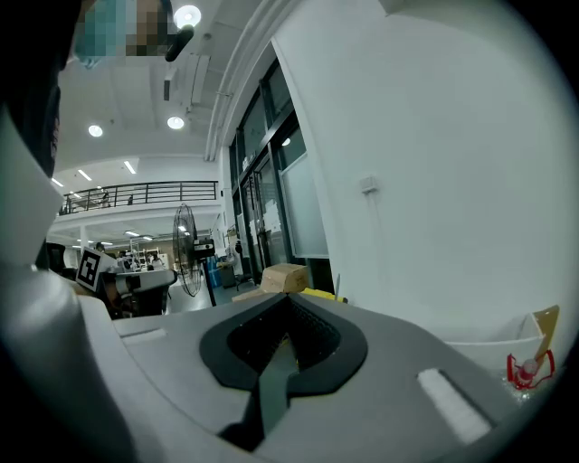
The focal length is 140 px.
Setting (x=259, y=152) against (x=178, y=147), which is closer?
(x=259, y=152)

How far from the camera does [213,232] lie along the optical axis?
518.3 centimetres

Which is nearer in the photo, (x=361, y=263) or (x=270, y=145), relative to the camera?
(x=361, y=263)

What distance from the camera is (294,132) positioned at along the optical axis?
1.726 metres

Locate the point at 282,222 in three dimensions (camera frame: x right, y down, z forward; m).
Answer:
(-0.097, -0.062, 1.879)

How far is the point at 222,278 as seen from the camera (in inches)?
123.52

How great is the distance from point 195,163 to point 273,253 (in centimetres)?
498.0

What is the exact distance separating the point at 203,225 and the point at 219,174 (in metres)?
2.140

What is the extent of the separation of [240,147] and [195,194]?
2465mm

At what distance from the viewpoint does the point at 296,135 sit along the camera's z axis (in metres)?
1.708

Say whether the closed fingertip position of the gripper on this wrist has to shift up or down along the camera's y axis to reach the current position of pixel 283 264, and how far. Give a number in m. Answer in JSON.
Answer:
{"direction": "down", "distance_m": 0.408}

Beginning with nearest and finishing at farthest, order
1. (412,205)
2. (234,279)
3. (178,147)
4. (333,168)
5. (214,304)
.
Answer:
(412,205), (333,168), (214,304), (234,279), (178,147)

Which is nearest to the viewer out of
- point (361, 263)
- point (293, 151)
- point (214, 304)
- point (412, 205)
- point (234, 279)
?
point (412, 205)

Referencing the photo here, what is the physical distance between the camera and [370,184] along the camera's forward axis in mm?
671

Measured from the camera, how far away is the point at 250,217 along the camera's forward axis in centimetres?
310.8

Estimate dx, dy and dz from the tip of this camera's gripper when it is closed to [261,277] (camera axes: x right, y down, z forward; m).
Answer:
(-0.667, 1.115, 2.954)

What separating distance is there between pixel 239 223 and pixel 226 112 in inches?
130.60

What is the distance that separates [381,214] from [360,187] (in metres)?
0.195

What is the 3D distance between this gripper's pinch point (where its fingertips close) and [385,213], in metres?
0.751

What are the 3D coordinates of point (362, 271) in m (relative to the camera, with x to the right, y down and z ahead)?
(0.450, 0.275, 0.768)

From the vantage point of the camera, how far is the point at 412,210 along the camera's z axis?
0.527 m

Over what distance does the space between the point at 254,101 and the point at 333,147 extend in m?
3.400

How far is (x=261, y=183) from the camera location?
2463mm

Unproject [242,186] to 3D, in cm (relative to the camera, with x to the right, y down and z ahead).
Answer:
(-116.4, -101.3, 322.7)

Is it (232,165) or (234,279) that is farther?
(232,165)

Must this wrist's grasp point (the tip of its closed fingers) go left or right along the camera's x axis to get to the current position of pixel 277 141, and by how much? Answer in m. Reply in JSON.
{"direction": "left", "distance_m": 0.192}

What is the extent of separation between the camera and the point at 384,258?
659 mm
